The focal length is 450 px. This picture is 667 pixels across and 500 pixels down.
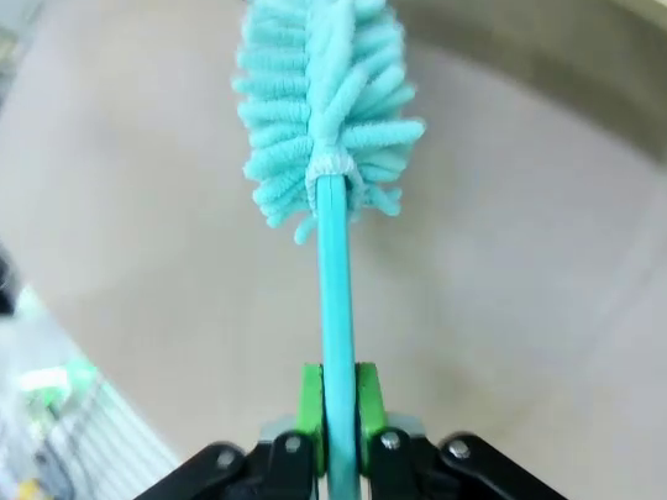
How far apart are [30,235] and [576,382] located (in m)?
0.575

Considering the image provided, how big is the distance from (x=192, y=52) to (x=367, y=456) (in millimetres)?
412

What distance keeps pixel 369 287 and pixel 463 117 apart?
0.141 m

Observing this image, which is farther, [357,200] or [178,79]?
[178,79]

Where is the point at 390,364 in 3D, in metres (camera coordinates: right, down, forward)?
(0.041, 0.081, 0.305)

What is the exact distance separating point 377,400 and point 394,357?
0.188m

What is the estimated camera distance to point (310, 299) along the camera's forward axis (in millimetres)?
329

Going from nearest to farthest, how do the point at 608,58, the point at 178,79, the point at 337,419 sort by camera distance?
the point at 337,419 → the point at 608,58 → the point at 178,79

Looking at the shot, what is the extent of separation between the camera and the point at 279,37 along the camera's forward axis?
150 millimetres

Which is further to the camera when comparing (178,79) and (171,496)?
(178,79)

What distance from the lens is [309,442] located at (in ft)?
0.337

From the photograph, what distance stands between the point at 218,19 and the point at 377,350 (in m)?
0.344

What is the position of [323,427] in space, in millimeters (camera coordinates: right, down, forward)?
(-3, 50, 118)

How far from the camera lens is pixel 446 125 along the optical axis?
31.0 cm

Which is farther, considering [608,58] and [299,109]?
[608,58]

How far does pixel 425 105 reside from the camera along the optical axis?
0.317 m

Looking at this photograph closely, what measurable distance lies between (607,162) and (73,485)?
825mm

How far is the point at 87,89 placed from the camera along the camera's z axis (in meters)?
0.446

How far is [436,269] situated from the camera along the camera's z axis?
0.302 meters

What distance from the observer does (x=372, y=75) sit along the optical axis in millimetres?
143

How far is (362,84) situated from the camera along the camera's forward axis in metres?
0.136

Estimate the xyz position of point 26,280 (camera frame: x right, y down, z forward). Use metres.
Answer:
(-0.369, 0.036, 0.448)

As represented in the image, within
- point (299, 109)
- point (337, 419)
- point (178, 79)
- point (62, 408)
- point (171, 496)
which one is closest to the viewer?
point (171, 496)
